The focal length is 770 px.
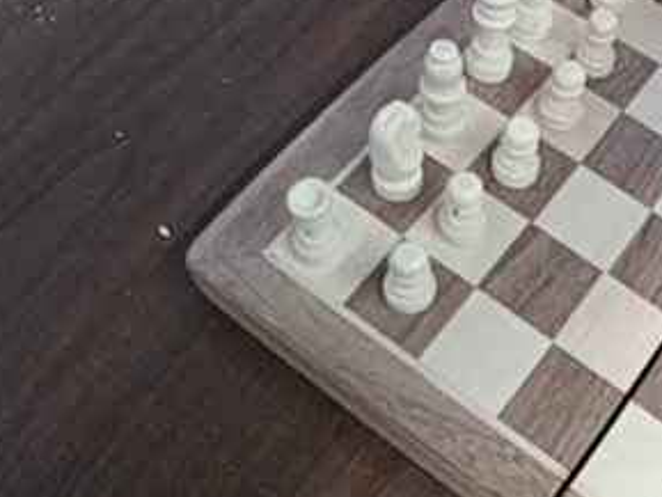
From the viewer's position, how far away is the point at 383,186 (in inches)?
10.02

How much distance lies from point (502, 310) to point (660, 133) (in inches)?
3.69

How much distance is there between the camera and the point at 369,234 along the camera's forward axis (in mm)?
254

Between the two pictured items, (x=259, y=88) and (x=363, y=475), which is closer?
(x=363, y=475)

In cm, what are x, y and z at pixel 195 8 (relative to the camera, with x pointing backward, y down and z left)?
(-34.4, -11.1, 6.4)

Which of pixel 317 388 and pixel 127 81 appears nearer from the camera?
pixel 317 388

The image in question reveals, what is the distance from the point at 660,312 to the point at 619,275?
0.018 metres

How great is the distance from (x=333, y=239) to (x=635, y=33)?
15.1 centimetres

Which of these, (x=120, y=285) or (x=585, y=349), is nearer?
(x=585, y=349)

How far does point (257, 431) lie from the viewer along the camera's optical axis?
9.99 inches

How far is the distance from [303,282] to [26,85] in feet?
0.592

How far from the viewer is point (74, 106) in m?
0.325

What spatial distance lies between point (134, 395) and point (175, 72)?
5.59 inches

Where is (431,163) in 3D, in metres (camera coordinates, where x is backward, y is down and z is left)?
(-0.264, -0.029, -0.034)

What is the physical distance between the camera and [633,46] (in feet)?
0.922

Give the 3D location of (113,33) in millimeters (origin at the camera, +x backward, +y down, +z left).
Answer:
(-343, -100, 102)

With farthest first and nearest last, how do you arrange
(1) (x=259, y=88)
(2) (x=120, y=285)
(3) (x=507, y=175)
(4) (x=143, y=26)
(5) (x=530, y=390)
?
(4) (x=143, y=26), (1) (x=259, y=88), (2) (x=120, y=285), (3) (x=507, y=175), (5) (x=530, y=390)

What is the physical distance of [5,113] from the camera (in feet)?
1.081

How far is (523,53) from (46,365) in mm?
213

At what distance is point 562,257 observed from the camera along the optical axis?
24.3 cm

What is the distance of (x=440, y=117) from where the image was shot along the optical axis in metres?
0.257

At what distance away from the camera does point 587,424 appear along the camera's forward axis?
0.713ft

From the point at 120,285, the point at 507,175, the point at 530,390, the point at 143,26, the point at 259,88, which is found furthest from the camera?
the point at 143,26
